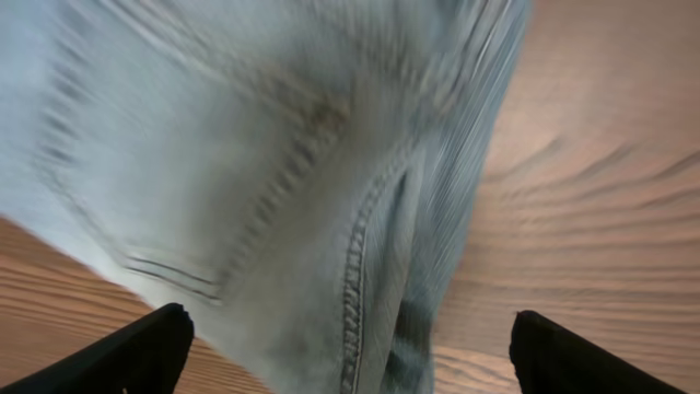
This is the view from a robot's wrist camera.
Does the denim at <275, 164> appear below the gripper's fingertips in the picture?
no

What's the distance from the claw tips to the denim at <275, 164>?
roughly 4.9 inches

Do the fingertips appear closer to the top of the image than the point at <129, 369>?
yes

